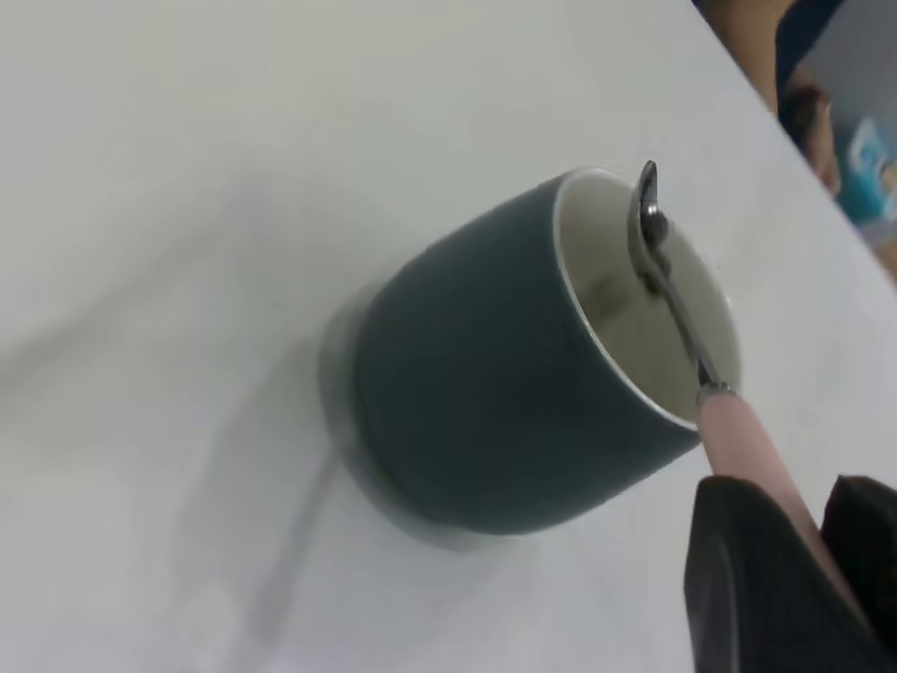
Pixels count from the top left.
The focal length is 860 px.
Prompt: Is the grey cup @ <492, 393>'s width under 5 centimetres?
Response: nope

